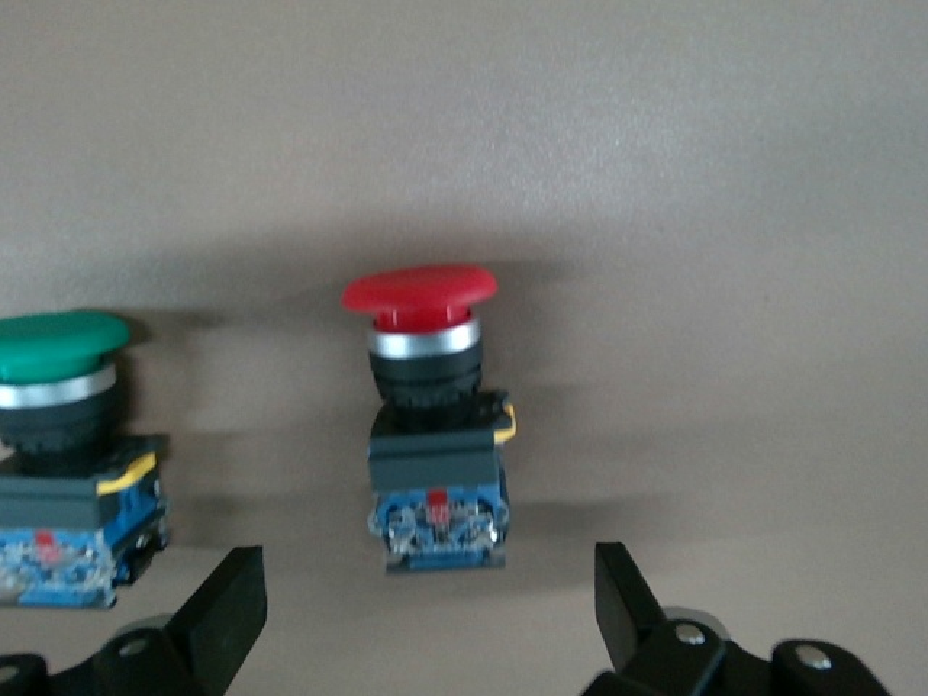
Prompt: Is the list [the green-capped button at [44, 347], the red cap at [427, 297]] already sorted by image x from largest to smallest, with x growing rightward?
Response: no

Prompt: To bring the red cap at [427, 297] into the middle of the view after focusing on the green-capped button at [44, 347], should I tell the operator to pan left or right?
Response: right

